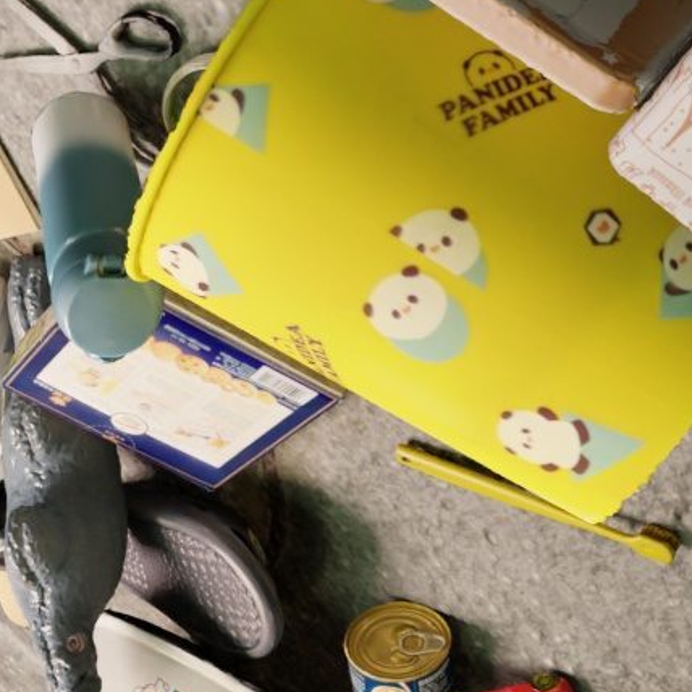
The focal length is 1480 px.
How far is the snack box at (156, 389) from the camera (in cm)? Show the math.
Opposite edges: (38, 322), (282, 441)
True span across the line of sight ≈ 18.4 cm
Apparent span = √((282 − 38)² + (441 − 322)²) = 271 px
Distance = focal length × true span / apparent span = 1480 × 18.4 / 271 = 100.5 cm
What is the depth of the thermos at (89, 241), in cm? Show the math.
Opposite edges: (67, 93), (118, 358)
True span across the line of sight ≈ 15.8 cm
Apparent span = √((118 − 67)² + (358 − 93)²) = 270 px
Distance = focal length × true span / apparent span = 1480 × 15.8 / 270 = 86.6 cm
